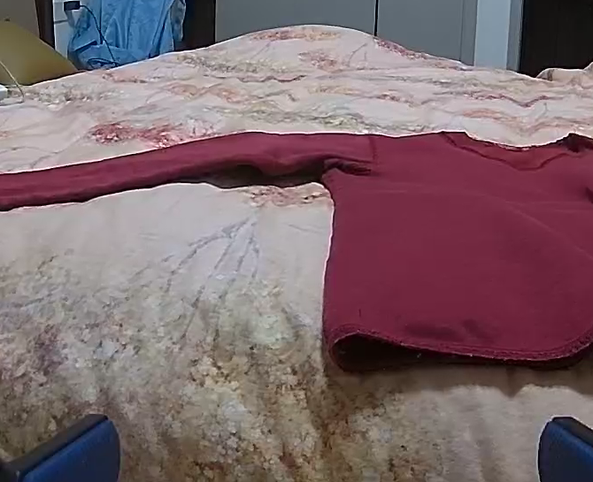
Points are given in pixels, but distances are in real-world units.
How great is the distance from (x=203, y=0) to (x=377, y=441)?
3404mm

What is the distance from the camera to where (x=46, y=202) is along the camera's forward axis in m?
0.542

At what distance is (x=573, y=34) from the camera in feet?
13.988

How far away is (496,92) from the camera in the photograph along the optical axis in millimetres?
1370

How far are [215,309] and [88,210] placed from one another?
0.588 ft

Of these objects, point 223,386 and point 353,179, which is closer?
point 223,386

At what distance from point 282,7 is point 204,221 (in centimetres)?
290.3

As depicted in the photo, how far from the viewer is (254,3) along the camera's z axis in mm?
3183

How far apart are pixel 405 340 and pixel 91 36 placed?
9.320 feet

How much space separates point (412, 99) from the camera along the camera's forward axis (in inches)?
48.30

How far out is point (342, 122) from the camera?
0.899 metres

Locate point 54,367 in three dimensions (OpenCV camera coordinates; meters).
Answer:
(-0.145, 0.074, 0.368)

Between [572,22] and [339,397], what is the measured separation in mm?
4677

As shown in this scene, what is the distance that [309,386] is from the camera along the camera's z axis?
341 mm

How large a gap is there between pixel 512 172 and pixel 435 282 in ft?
1.088

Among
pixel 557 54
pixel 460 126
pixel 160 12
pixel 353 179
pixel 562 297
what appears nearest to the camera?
pixel 562 297

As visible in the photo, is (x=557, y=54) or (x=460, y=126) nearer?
(x=460, y=126)

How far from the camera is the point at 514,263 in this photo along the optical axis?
402 mm

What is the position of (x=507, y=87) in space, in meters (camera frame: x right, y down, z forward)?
(0.481, -0.355, 1.431)

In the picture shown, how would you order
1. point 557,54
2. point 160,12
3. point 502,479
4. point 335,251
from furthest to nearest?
point 557,54 > point 160,12 > point 335,251 > point 502,479

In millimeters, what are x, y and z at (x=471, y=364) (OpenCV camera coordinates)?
(91, 64, 330)

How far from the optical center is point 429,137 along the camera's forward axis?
77.9cm

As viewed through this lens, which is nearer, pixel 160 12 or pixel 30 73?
pixel 30 73
